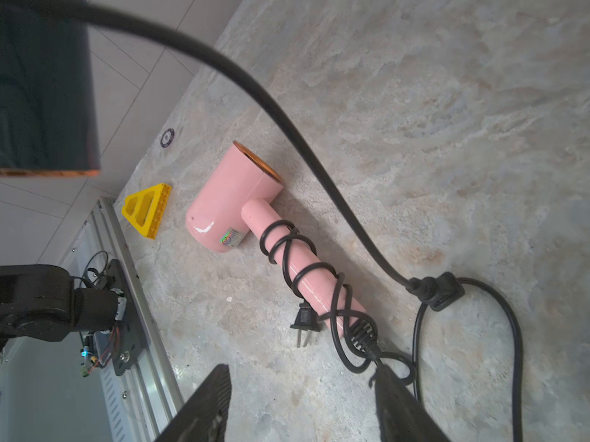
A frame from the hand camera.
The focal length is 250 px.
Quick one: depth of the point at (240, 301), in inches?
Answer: I'd estimate 12.3 in.
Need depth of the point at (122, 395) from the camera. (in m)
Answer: Roughly 0.370 m.
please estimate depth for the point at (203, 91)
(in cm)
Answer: Maybe 51.8 cm.
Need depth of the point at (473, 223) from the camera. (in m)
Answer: 0.207 m, roughly.
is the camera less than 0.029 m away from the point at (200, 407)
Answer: Nope.
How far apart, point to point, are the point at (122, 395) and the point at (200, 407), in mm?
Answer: About 428 mm apart.
